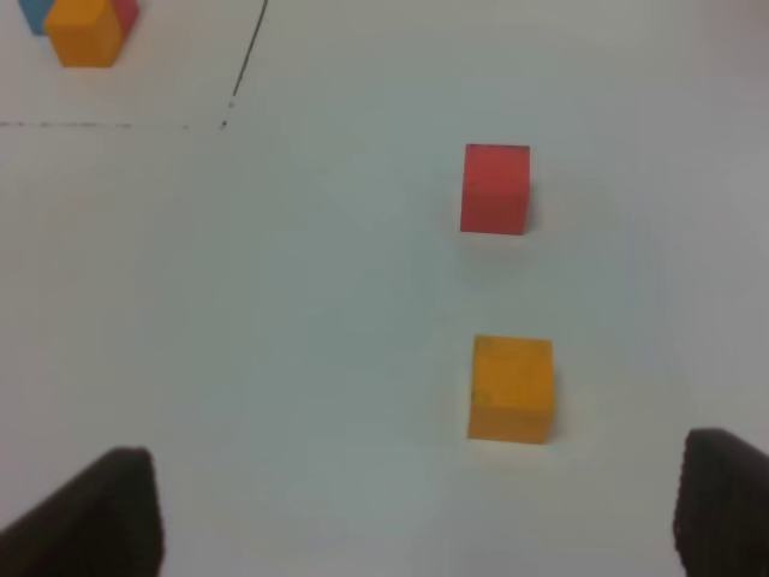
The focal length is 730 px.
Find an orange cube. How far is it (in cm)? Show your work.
Location: (513, 387)
Opposite edges: (510, 441), (518, 338)
Span in pixels = √((518 - 510)² + (441 - 338)²) = 103 px
True span ≈ 5.2 cm
Distance from the camera = focal length × true span / span in pixels = 730 × 5.2 / 103 = 36.9 cm
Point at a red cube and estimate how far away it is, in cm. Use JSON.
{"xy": [495, 186], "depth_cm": 43.9}
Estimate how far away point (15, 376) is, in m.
0.40
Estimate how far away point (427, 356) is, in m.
0.41
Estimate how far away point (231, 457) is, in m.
0.37
